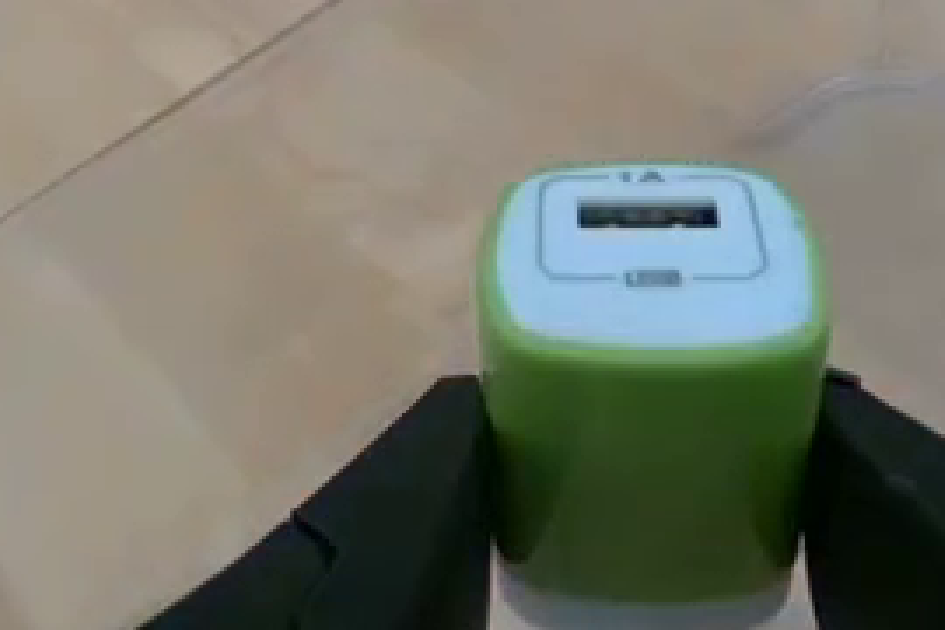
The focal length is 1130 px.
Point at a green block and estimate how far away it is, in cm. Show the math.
Pixel: (652, 383)
Endpoints: (484, 400), (820, 400)
Span in pixels = 820 - 484 = 336 px
Actual span ≈ 2.7 cm
Distance from the camera = focal length × actual span / span in pixels = 1130 × 2.7 / 336 = 9.1 cm
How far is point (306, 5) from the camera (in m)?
0.28
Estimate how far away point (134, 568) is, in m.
0.20
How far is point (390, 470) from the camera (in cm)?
8.2
